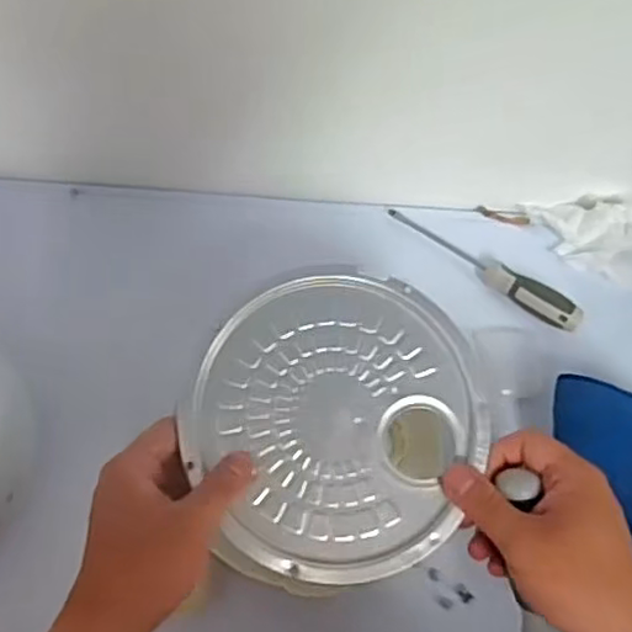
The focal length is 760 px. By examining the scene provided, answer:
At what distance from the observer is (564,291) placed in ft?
2.198

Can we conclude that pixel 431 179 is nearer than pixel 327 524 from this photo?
No

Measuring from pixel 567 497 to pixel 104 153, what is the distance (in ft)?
1.599

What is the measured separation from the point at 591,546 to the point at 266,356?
8.17 inches

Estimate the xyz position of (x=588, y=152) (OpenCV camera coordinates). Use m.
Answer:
(0.241, -0.148, 0.683)

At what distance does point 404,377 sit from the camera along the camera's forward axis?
0.484 meters

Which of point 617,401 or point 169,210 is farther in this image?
point 169,210

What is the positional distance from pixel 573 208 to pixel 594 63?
13.2cm

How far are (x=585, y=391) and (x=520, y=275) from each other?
135 millimetres

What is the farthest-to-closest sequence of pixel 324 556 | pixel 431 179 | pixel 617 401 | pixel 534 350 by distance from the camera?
pixel 431 179
pixel 534 350
pixel 617 401
pixel 324 556

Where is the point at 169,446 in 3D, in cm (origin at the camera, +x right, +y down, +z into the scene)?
(-8.8, 7.6, 45.4)

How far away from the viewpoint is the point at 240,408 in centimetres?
47.2

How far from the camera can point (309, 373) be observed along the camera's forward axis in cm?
48.2

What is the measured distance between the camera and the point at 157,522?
0.417 m

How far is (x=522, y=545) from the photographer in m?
0.429

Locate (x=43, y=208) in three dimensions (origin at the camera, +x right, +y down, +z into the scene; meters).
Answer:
(-0.251, -0.099, 0.680)

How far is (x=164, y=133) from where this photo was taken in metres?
0.694

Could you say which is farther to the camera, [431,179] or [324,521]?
[431,179]

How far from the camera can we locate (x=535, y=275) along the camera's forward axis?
2.227ft

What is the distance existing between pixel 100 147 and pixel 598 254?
18.13 inches

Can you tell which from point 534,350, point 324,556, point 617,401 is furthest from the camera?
point 534,350

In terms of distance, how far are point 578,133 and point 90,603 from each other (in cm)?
54.2

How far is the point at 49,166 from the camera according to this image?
27.08 inches
